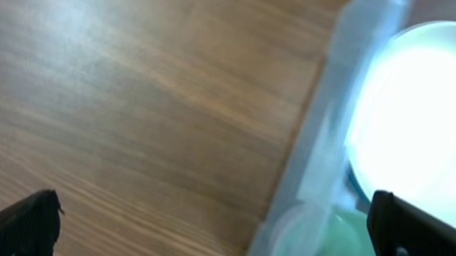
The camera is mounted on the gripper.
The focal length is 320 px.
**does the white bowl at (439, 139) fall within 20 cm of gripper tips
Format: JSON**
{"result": false}

